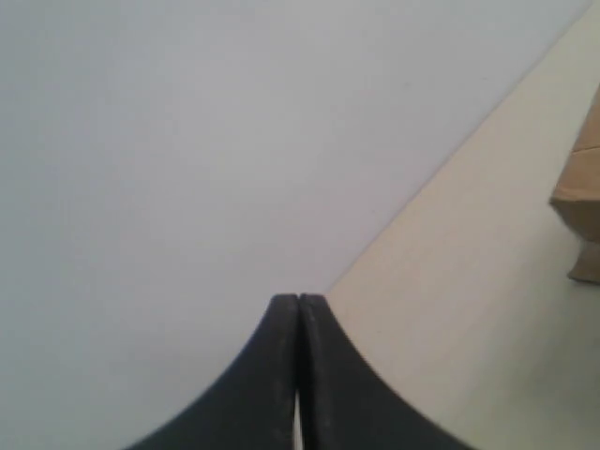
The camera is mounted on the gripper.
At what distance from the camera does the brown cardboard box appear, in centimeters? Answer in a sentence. The photo places the brown cardboard box at a depth of 30.1 centimetres.
